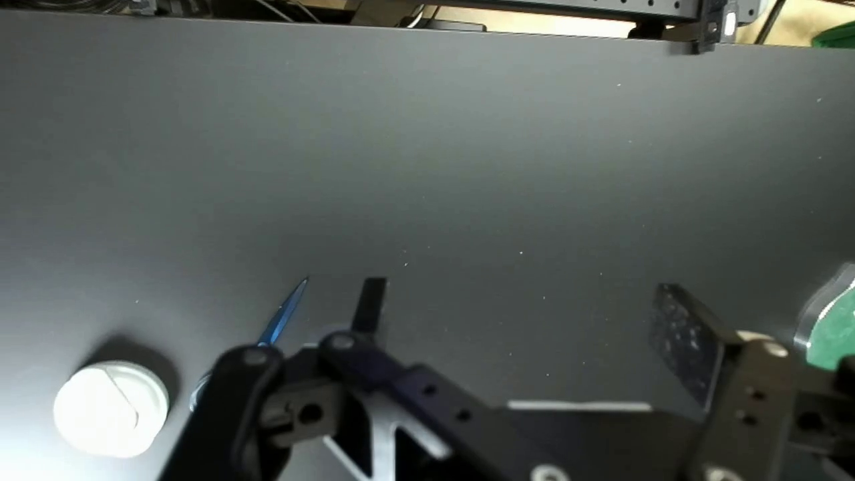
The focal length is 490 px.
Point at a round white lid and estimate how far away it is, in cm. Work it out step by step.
Location: (112, 409)
Edges: (96, 455), (124, 361)
Apparent size = √((124 - 96)² + (455 - 361)²) = 98 px
Physical size ≈ 9.1 cm
Depth = focal length × physical size / apparent size = 490 × 9.1 / 98 = 45.5 cm
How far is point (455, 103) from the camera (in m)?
0.452
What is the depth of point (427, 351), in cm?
51.1
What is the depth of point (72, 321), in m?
0.417
